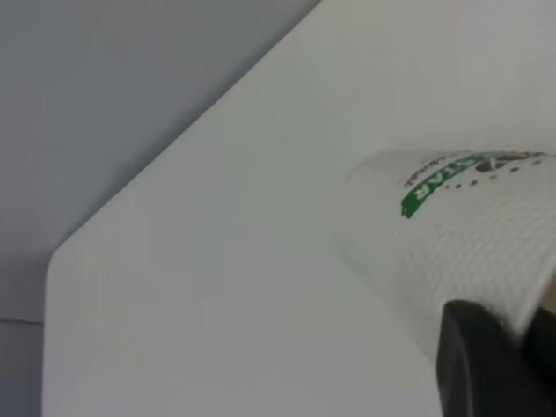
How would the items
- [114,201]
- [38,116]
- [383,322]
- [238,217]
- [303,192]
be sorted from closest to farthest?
[383,322] → [303,192] → [238,217] → [38,116] → [114,201]

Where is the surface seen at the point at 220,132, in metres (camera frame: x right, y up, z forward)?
(-0.044, 0.059, 0.415)

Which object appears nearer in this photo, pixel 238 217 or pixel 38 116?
pixel 238 217

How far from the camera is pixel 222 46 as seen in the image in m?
0.418

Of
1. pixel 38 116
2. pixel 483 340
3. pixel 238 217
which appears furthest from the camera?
pixel 38 116

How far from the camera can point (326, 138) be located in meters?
0.326

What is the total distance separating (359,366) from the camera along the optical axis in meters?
0.265

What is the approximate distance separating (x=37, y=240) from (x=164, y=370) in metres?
0.283

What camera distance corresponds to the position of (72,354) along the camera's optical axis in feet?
1.683

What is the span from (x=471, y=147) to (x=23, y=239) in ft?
1.628

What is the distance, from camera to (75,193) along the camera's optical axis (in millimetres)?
537

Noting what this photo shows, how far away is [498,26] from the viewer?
0.258 m

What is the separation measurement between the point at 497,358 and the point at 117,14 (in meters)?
0.355

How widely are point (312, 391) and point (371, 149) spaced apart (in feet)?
0.440

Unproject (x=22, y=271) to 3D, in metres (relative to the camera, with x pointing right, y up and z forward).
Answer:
(-0.300, -0.074, 0.641)

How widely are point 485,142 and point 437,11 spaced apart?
84 mm

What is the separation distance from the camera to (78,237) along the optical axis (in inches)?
22.31

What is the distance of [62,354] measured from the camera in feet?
1.736

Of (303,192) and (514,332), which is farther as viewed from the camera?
(303,192)

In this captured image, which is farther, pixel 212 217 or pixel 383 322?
pixel 212 217

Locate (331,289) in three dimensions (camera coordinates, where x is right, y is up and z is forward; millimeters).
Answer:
(29, -44, 288)

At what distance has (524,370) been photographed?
0.307ft

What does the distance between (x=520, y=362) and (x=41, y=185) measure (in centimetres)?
49.8
